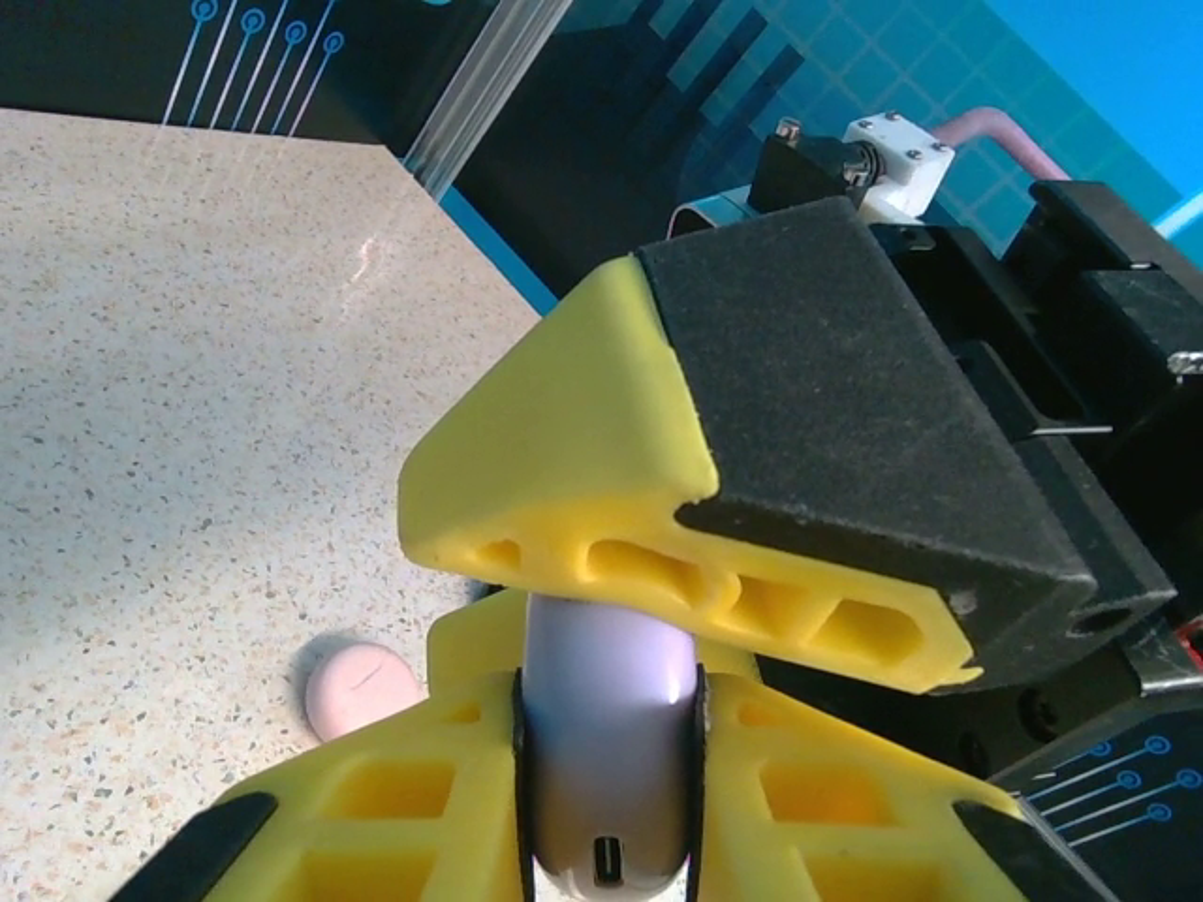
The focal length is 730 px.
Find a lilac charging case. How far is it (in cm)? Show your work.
Position in the image: (606, 735)
Edges: (531, 745), (689, 756)
Size in the image = √((689 - 531)² + (756 - 745)²) = 158 px
Actual size ≈ 1.6 cm
Distance from the camera = focal length · actual size / size in the image = 730 · 1.6 / 158 = 7.4 cm
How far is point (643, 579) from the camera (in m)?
0.074
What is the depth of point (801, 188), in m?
0.160
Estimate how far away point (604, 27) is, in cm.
64.5
